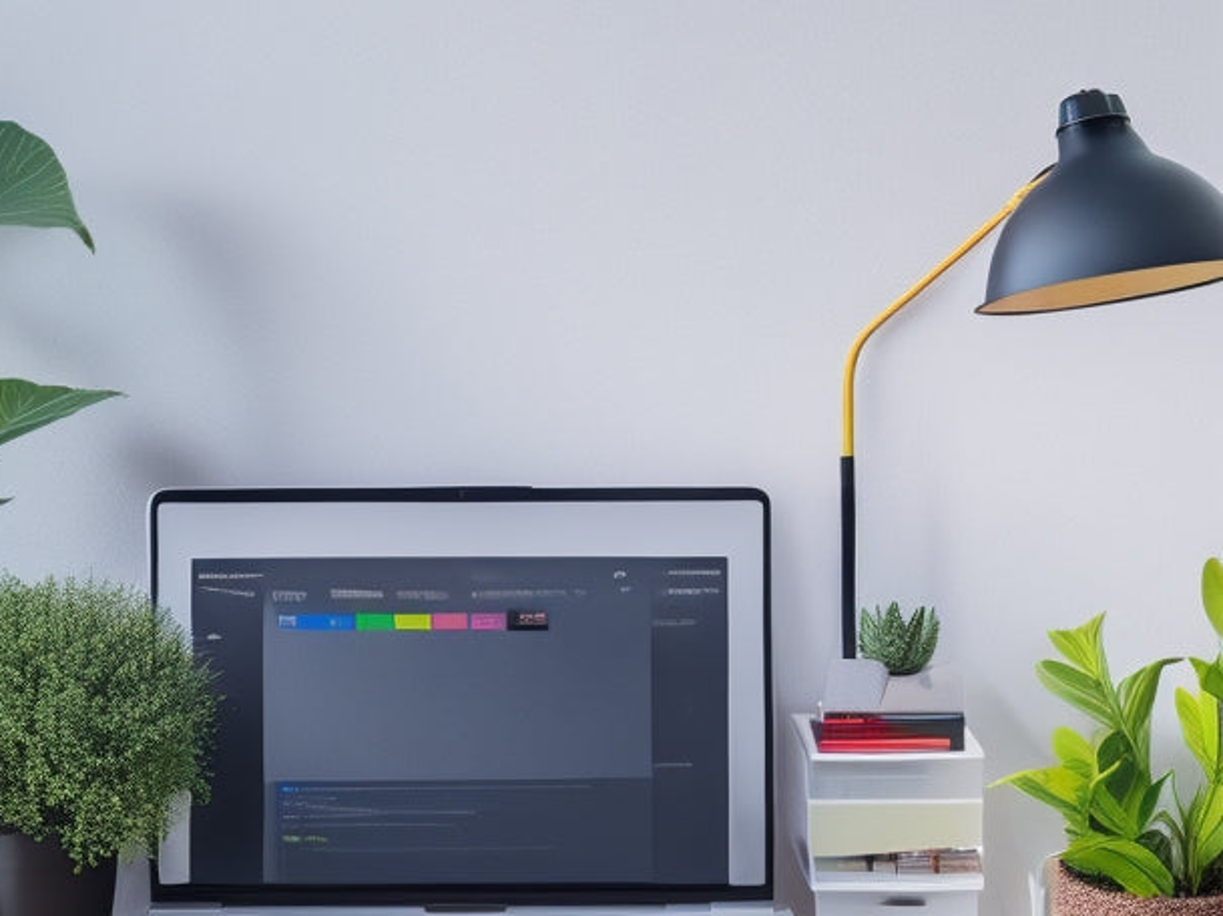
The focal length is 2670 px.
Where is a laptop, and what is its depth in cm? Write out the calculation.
Position in the image: (476, 808)
Edge pixels: (187, 808), (772, 814)
Apparent span = √((772 - 187)² + (814 - 808)²) = 585 px
Physical span ≈ 34.4 cm
Depth = focal length · physical span / apparent span = 2670 · 34.4 / 585 = 157.0 cm
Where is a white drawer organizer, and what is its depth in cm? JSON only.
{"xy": [884, 828], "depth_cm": 154.0}
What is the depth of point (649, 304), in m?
1.585
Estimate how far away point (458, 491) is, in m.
1.571
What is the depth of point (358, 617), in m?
1.570
